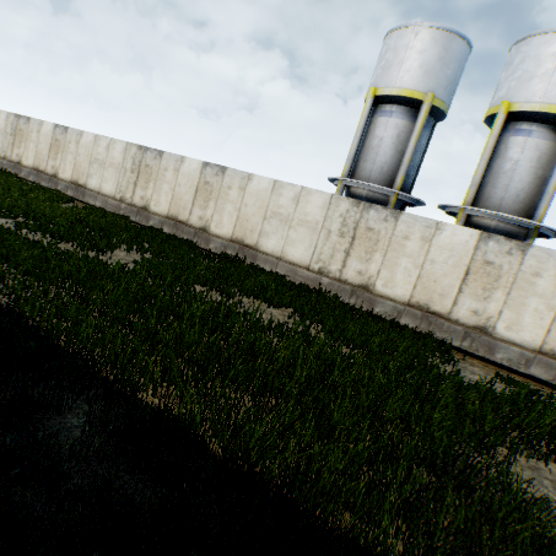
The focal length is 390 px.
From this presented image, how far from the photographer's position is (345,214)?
572 inches

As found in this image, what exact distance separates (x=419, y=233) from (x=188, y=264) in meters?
7.65

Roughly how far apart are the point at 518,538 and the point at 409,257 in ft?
34.5

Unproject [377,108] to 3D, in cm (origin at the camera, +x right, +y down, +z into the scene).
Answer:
(495, -858, 2033)

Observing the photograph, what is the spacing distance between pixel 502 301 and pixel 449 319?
1.54 metres

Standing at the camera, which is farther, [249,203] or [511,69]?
[511,69]

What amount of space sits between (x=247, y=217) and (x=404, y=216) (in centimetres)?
602

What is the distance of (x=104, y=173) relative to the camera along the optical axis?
1948cm

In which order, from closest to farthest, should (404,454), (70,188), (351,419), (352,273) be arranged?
1. (404,454)
2. (351,419)
3. (352,273)
4. (70,188)

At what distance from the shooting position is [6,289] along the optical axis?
5.94 m

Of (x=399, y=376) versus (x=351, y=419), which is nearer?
(x=351, y=419)

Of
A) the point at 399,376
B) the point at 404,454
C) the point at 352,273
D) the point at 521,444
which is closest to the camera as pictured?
the point at 404,454

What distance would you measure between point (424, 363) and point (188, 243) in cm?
1021

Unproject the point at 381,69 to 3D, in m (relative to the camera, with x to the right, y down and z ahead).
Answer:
(5.03, -10.36, 19.89)

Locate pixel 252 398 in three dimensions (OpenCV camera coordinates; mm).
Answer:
(-345, 1533, 5052)

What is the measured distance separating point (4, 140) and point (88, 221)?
1554 centimetres

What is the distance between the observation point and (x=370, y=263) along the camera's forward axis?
46.7ft

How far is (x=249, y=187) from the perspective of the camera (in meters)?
16.1

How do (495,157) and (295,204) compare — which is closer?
(295,204)

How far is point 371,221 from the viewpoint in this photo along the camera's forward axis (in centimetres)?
1417

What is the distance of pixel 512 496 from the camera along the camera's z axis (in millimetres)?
5263

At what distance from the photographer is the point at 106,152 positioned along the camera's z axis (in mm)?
19411

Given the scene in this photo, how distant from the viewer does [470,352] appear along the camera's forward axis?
45.4ft
